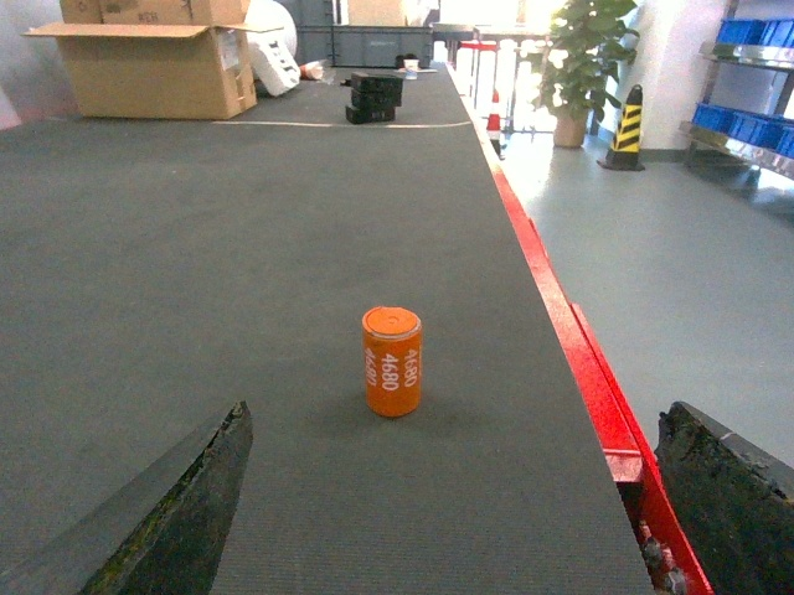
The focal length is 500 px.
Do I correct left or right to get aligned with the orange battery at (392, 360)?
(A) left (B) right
(A) left
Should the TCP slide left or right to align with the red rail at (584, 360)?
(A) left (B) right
(B) right
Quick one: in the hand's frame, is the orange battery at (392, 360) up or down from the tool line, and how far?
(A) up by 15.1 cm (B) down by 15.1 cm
(B) down by 15.1 cm
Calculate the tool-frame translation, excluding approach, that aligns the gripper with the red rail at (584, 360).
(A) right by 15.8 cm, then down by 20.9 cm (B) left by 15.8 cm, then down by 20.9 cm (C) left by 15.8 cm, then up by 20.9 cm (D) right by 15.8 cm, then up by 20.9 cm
(A) right by 15.8 cm, then down by 20.9 cm
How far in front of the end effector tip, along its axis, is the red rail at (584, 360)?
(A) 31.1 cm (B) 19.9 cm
(A) 31.1 cm
